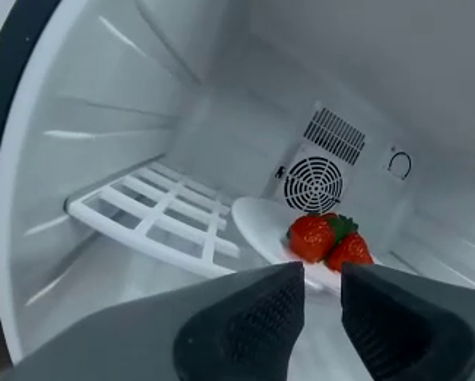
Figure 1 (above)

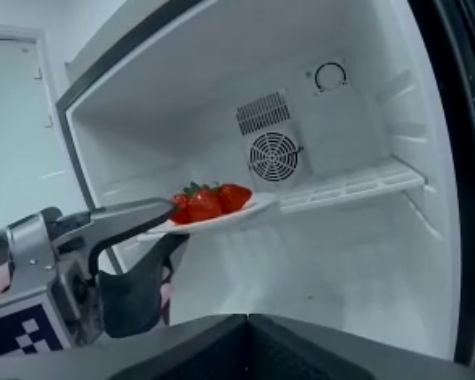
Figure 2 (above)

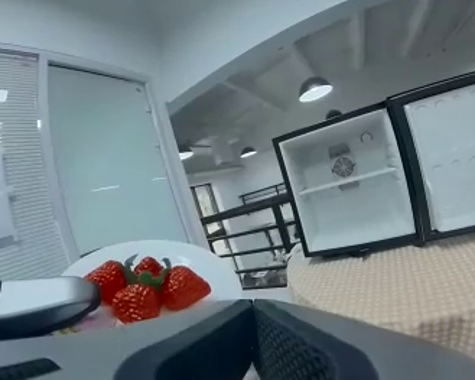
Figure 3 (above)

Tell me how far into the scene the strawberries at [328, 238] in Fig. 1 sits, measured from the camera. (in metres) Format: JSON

{"answer_m": 0.144}

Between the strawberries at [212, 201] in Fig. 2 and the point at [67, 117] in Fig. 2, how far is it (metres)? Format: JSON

{"answer_m": 0.240}

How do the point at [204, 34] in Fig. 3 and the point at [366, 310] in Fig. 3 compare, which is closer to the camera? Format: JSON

{"answer": "point at [366, 310] in Fig. 3"}

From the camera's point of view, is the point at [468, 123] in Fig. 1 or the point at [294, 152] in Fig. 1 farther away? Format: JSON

{"answer": "point at [294, 152] in Fig. 1"}

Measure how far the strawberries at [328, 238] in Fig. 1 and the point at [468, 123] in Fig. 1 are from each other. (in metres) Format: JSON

{"answer_m": 0.182}

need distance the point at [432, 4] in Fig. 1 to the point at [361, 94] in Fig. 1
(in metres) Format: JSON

{"answer_m": 0.159}

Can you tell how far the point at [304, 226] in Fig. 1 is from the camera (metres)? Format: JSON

{"answer_m": 0.148}

